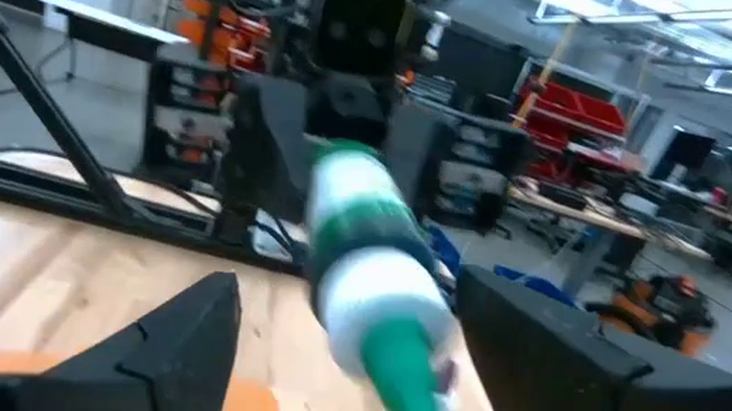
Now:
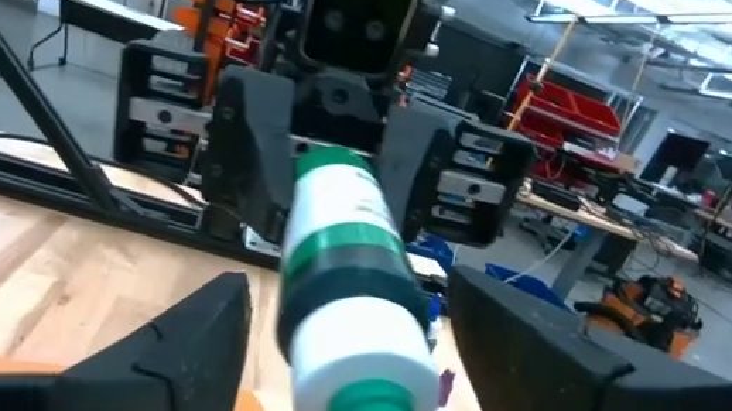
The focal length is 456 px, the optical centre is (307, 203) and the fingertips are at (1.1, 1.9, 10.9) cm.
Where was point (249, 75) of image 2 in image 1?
[264, 82]
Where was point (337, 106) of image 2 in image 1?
[345, 107]
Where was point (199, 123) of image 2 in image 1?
[220, 129]
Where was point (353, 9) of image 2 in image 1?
[356, 19]
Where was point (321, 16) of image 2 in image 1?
[326, 27]
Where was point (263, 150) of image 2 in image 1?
[281, 148]
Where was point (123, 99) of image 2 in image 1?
[150, 110]
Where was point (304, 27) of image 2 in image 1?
[312, 38]
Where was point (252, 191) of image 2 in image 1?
[272, 185]
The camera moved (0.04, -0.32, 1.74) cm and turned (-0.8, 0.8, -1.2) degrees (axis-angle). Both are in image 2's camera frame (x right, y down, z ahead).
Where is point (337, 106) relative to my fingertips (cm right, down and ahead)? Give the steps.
Match in image 1: (345, 107)
Lens distortion: small
Without the rotation = (345, 107) rotated by (0.8, -0.8, 1.2) degrees = (341, 101)
Shift in y = 101 - 106 = -5 px, too small to triangulate
Depth by eye ≈ 19.9 cm
Right of the camera = (x - centre x) × depth / focal length = (337 - 307) × 19.9 / 456 = 1.3 cm
Down from the camera = (y - centre y) × depth / focal length = (106 - 203) × 19.9 / 456 = -4.2 cm
From the fingertips = (right, down, depth) - fingertips = (1.3, -4.2, 19.9) - (1.1, 1.9, 10.9) = (0.2, -6.1, 9.0) cm
Between the fingers? no
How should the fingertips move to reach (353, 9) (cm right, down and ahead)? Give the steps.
Match in image 1: (356, 19)
Lens distortion: small
Without the rotation = (356, 19) rotated by (0.8, -0.8, 1.2) degrees = (354, 13)
Shift in y = 13 - 9 = 4 px, too small to triangulate
Depth by eye ≈ 19.4 cm
Right of the camera = (x - centre x) × depth / focal length = (353 - 307) × 19.4 / 456 = 2.0 cm
Down from the camera = (y - centre y) × depth / focal length = (9 - 203) × 19.4 / 456 = -8.3 cm
From the fingertips = (right, down, depth) - fingertips = (2.0, -8.3, 19.4) - (1.1, 1.9, 10.9) = (0.9, -10.2, 8.5) cm
Between the fingers? no
